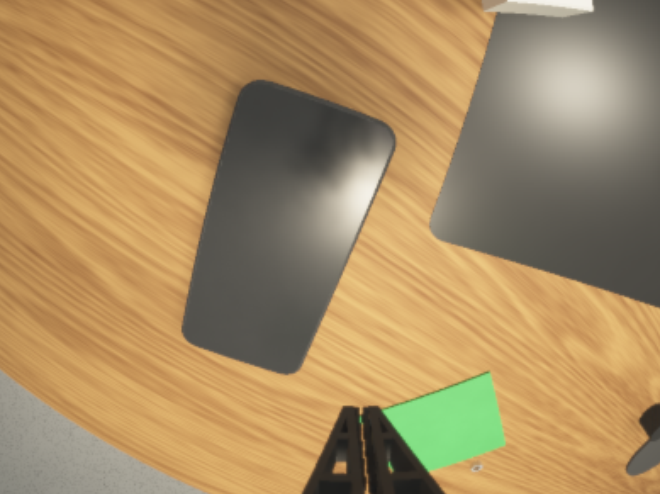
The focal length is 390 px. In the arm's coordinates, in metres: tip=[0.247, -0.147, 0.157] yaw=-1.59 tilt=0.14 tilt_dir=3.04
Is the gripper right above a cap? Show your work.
Cap: at (655, 421)
Where the gripper would land: (349, 253)
Gap right in the picture ≈ 0.302 m
Gap up in the picture ≈ -0.160 m
Picture right, in the arm's axes = (cos(yaw), sin(yaw)) = (cos(-1.59), sin(-1.59)) = (-0.019, -1.000)
Picture up, in the arm's axes = (-sin(yaw), cos(yaw)) = (1.000, -0.019)
Move = gap right · picture right + gap up · picture up = 0.302 · (-0.019, -1.000) + (-0.160) · (1.000, -0.019) = (-0.166, -0.299) m
New position = tip + move = (0.247, -0.147) + (-0.166, -0.299) = (0.081, -0.446) m
Length of the move = √((-0.166)² + (-0.299)²) = 0.342 m
Lined up (within 0.02 m)? 0.342 ≥ 0.02, so no
